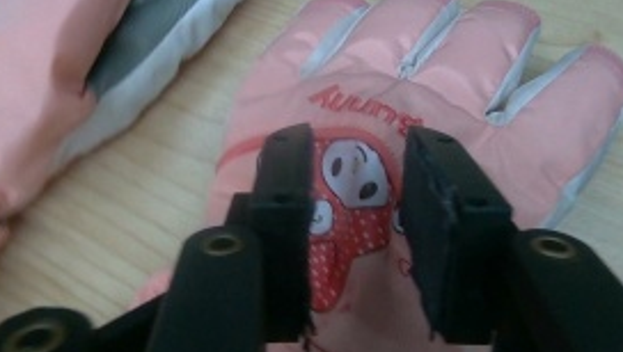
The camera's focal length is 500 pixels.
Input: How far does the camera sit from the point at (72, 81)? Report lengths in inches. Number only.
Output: 5.6
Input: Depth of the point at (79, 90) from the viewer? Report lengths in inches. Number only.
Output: 5.8
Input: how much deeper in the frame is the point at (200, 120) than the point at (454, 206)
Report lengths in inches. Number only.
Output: 4.0
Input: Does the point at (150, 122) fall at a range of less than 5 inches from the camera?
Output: no
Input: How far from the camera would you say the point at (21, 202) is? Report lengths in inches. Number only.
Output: 5.8
